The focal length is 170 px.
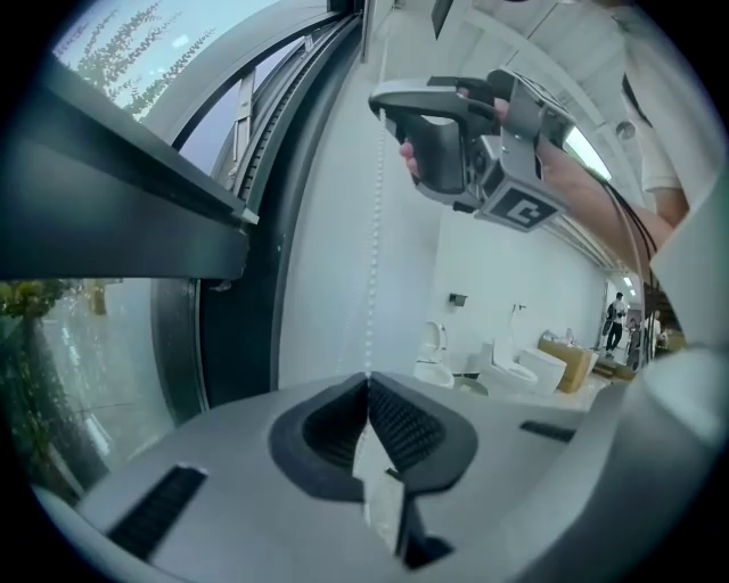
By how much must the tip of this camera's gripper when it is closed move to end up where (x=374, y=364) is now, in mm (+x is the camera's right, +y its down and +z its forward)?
(7, 69, 156)

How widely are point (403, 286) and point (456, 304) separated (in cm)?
185.3

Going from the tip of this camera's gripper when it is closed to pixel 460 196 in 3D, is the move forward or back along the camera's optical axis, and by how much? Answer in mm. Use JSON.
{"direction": "forward", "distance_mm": 22}

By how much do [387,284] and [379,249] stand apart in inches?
2.11

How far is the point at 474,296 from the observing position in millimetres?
1890

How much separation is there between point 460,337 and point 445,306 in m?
0.46

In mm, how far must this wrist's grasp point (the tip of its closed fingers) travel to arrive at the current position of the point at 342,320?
156

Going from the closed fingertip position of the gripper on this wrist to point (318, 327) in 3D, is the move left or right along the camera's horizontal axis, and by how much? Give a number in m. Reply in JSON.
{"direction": "left", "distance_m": 0.080}

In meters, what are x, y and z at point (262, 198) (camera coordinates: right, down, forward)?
(-0.144, -0.129, 0.205)

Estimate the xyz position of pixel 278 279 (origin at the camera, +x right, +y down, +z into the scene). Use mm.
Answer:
(-117, -14, 218)

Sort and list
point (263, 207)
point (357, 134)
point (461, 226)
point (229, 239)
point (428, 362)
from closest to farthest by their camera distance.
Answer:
1. point (229, 239)
2. point (263, 207)
3. point (357, 134)
4. point (428, 362)
5. point (461, 226)

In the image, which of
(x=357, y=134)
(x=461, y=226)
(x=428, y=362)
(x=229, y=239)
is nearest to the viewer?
(x=229, y=239)

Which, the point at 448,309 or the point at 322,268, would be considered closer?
the point at 322,268

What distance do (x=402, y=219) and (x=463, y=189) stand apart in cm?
13.5

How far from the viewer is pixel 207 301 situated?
0.20 metres

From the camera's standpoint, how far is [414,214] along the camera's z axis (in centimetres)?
25.7

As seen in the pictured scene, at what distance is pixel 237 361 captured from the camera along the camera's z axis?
0.21 metres

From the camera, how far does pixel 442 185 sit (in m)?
0.13

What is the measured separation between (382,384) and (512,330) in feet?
9.26

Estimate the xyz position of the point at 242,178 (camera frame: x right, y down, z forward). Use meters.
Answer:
(-0.150, -0.137, 0.161)

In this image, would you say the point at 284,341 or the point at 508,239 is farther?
the point at 508,239

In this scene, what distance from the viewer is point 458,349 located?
1.91 m

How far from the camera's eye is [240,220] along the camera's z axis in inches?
7.01

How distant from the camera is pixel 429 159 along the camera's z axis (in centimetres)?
12.7

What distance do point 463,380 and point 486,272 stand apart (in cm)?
137.3

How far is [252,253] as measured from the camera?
0.21m

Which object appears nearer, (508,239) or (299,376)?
(299,376)
